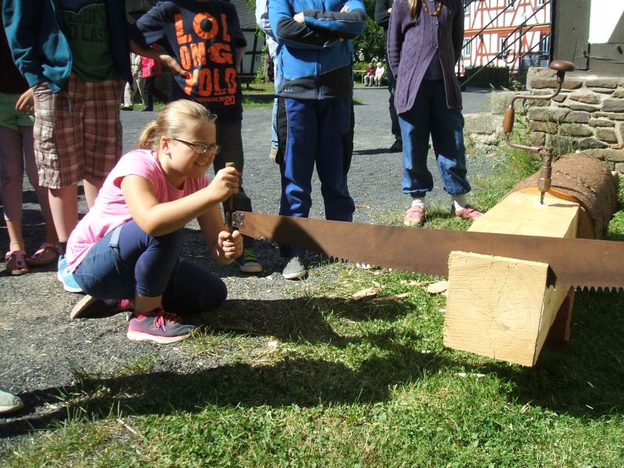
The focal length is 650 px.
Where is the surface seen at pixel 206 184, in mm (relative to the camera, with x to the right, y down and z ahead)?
(-508, -238, 3146)

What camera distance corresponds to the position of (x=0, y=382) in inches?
106

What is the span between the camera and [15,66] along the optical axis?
4.01 meters

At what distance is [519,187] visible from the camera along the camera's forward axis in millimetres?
3633

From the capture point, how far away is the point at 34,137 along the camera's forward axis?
3.75 meters

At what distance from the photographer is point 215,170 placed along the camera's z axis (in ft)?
14.2

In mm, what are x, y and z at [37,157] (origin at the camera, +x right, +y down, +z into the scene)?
(-1585, -438, 3771)

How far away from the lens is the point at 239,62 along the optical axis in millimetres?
4082

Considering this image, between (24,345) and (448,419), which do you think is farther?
(24,345)

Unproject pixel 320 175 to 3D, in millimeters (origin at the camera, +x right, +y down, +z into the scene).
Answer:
(52, -367, 4137)

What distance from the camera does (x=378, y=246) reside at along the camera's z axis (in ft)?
8.73

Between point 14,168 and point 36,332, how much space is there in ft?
4.32

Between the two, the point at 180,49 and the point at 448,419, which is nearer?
the point at 448,419

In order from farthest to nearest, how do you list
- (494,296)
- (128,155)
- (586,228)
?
(586,228)
(128,155)
(494,296)

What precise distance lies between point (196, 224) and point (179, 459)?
3128mm

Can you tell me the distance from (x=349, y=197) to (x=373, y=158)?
13.8 feet

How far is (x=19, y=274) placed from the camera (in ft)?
13.0

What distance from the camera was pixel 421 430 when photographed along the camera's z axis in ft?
7.88

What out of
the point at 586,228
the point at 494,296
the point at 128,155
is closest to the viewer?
the point at 494,296

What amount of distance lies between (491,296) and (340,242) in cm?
69

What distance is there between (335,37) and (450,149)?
1.50 metres

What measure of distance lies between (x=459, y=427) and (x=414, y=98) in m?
2.87

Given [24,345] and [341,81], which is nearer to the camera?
[24,345]
